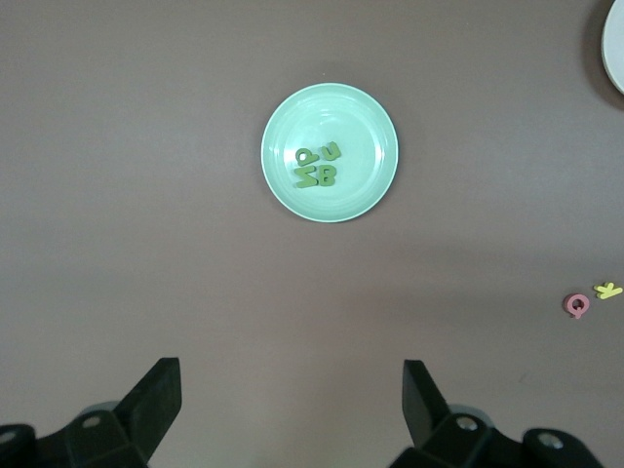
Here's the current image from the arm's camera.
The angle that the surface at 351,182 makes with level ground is 2°.
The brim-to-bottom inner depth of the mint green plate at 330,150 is 0.7 inches.
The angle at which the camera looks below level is 83°.
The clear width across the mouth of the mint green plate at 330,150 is 7.4 inches.
